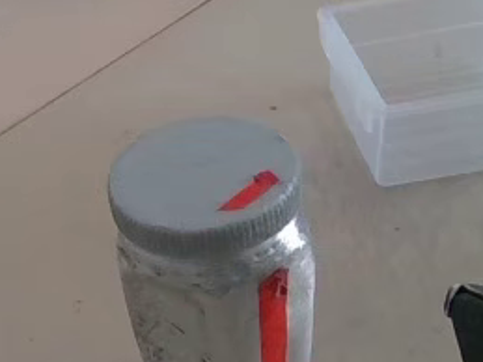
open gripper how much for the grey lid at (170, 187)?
I'd say 4.7 centimeters.

